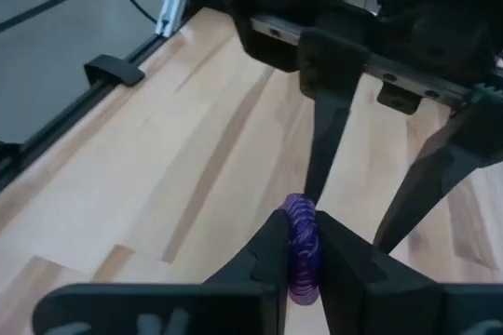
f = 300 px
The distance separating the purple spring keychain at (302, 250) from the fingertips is 22 millimetres.
